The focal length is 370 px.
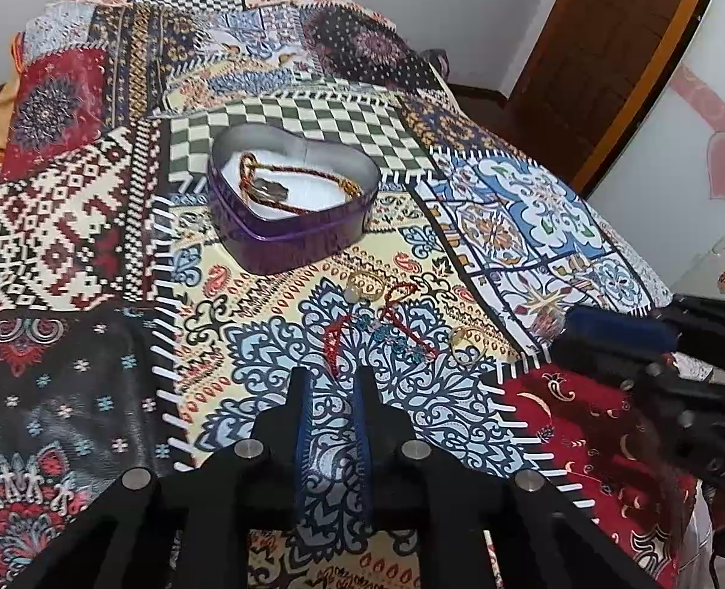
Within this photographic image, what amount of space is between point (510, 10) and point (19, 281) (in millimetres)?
2196

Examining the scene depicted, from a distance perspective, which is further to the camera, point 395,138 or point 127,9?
point 127,9

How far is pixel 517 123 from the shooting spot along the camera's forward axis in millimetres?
1871

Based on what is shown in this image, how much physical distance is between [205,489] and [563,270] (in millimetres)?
273

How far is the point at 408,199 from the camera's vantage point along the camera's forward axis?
0.826ft

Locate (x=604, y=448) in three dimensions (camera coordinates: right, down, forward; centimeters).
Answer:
(11.2, 7.1, 13.2)

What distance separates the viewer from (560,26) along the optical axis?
1.372 meters

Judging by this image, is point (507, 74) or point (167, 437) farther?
point (507, 74)

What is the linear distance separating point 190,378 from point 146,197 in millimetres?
129

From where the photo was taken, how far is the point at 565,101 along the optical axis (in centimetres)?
153.1

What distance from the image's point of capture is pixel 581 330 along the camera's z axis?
150 mm

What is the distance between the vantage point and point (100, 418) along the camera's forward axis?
0.374ft

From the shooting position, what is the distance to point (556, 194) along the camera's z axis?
0.323 m

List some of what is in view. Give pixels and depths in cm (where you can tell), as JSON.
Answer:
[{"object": "braided cord bracelet", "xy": [298, 182]}, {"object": "red cord bracelet", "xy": [382, 328]}, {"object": "wooden door", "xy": [616, 20]}, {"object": "purple heart-shaped tin", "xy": [292, 212]}, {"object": "patchwork quilt", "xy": [53, 236], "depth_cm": 15.9}, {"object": "gold ring", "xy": [367, 284]}]

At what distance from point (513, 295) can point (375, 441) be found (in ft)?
0.559

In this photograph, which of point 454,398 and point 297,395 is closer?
point 297,395

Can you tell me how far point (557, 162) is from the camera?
1687 millimetres

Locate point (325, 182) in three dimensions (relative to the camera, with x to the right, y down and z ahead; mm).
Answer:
(-21, -64, 204)
